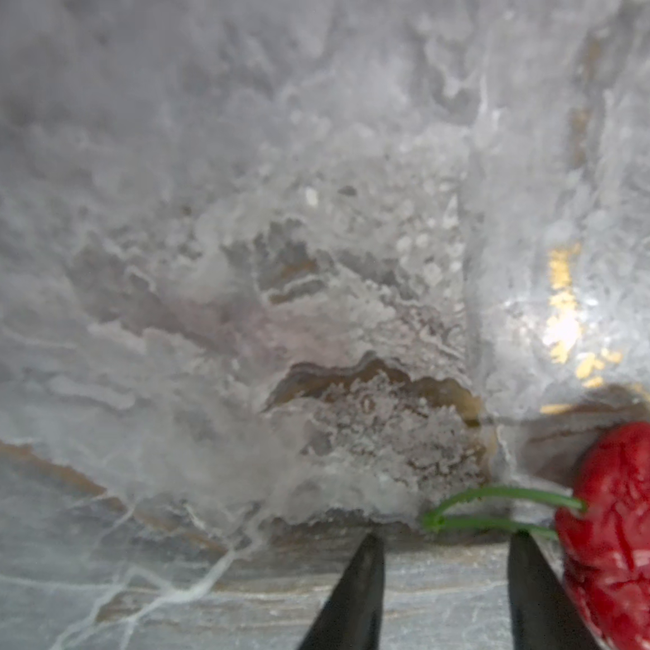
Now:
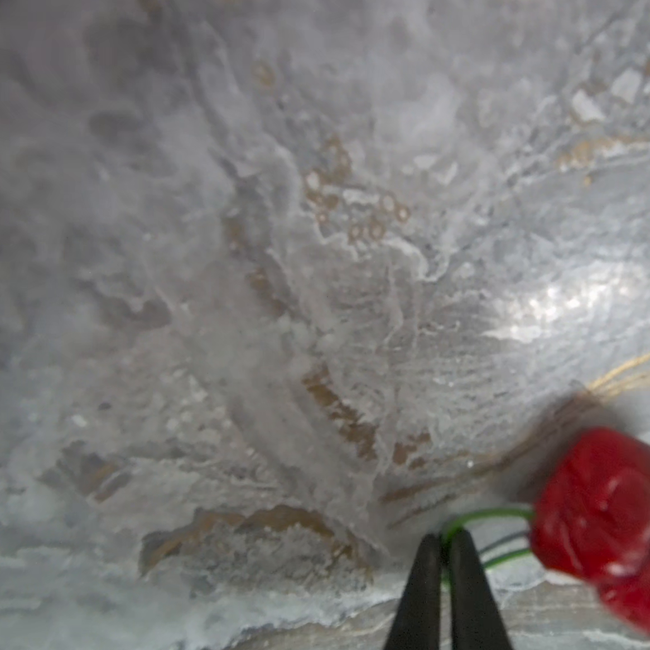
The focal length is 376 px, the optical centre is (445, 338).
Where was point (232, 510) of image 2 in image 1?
[402, 367]
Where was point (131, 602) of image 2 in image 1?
[233, 439]
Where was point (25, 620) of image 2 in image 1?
[98, 421]
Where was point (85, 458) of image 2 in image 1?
[290, 244]
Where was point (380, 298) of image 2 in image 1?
out of view
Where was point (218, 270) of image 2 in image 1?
[551, 90]
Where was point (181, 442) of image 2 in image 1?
[400, 267]
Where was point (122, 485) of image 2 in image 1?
[309, 293]
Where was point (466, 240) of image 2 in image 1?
out of view
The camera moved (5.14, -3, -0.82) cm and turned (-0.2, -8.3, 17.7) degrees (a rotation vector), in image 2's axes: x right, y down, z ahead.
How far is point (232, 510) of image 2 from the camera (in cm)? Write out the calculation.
Match in image 1: (402, 367)
Lens distortion: small, but non-square pixels can throw off triangulation
Estimated depth ~ 8.4 cm
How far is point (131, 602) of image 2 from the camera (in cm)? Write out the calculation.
Match in image 1: (233, 439)
Lens distortion: small, but non-square pixels can throw off triangulation
Estimated depth ~ 9.0 cm
